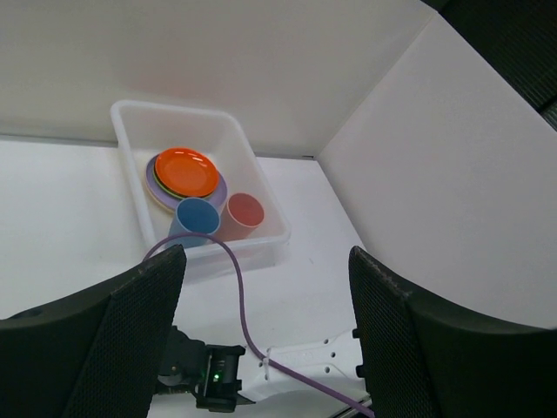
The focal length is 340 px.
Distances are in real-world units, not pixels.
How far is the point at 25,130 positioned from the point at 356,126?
0.876 metres

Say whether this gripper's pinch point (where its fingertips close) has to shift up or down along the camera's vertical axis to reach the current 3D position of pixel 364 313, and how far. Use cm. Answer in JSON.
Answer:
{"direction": "down", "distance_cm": 1.9}

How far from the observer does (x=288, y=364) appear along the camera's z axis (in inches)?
17.32

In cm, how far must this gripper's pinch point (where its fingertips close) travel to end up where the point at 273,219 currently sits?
62.3

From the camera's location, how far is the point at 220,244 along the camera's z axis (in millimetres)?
634

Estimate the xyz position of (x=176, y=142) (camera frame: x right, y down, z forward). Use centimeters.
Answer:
(-26.0, -17.7, 86.7)

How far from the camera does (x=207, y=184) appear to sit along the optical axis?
82.7 cm

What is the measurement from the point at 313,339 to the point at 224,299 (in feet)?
0.734

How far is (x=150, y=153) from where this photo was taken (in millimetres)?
840

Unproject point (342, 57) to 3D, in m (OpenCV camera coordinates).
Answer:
(0.164, -0.397, 0.872)

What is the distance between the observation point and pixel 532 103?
216.4 cm

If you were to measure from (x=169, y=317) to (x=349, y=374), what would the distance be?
332mm

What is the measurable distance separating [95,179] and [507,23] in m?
2.716

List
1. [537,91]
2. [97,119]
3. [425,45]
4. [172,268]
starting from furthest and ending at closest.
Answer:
1. [537,91]
2. [425,45]
3. [97,119]
4. [172,268]

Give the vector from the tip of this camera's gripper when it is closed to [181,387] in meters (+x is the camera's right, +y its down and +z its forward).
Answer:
(-0.127, 0.224, 0.315)

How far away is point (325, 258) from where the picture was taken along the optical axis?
0.940 metres

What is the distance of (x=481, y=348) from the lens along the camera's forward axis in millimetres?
51

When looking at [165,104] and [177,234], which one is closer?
[177,234]

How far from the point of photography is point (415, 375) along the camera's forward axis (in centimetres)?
7.6

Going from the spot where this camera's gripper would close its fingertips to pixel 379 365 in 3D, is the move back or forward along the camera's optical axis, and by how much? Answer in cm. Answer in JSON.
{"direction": "back", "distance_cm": 4.8}

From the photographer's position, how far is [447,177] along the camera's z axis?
0.866 meters

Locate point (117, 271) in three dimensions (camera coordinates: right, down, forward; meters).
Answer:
(-0.303, 0.111, 0.638)

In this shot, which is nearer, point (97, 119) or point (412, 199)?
point (97, 119)

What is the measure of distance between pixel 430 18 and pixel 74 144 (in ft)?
3.041

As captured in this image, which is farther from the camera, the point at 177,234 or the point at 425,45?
the point at 425,45

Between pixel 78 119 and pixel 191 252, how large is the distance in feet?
1.365

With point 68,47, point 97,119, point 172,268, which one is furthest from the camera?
point 97,119
